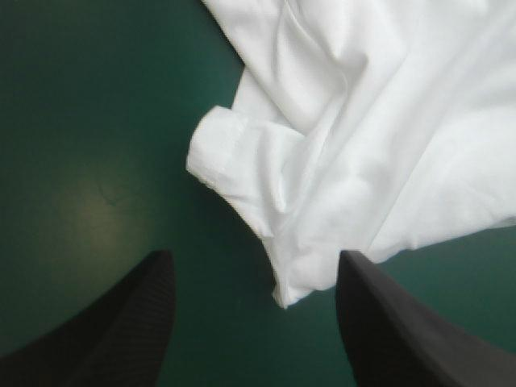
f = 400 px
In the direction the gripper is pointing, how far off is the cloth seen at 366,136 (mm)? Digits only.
138
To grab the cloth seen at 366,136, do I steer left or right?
right
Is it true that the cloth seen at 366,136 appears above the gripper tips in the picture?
yes
